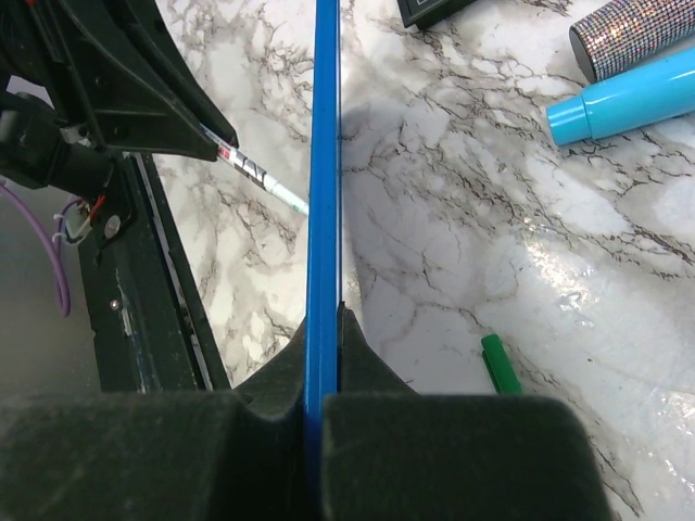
Q: Quick one: depth of point 404,197 in mm?
A: 322
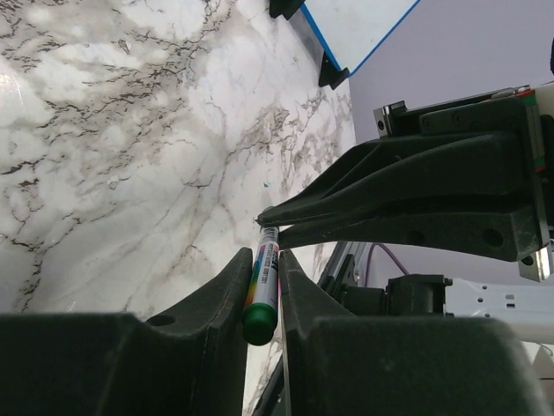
Q: Quick one: depth of point 404,157 in mm?
A: 169
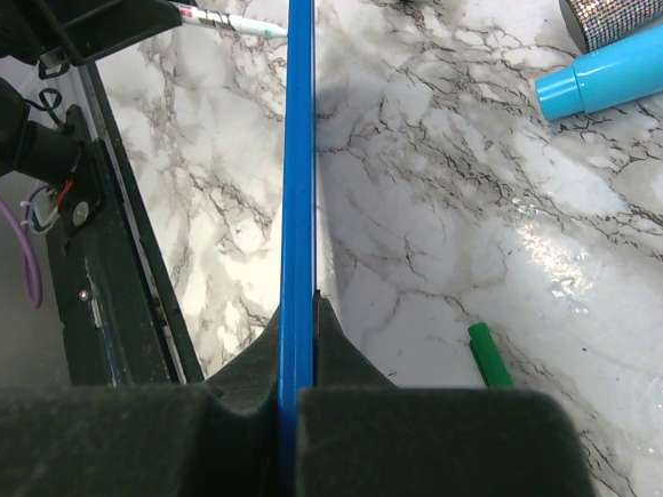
Q: Quick one: depth of point 68,141 in mm?
A: 528
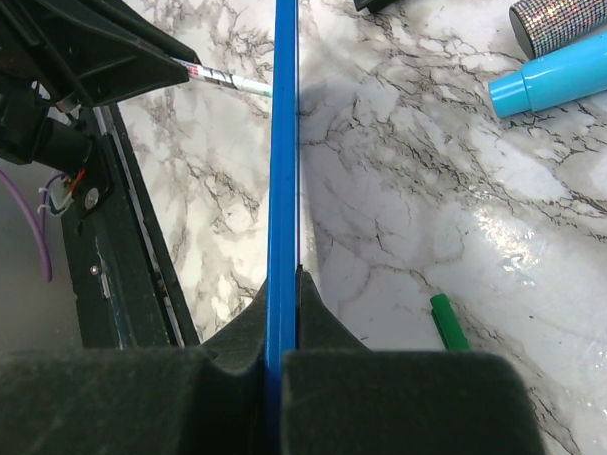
Q: Quick one: depth of point 414,307 in mm?
A: 266
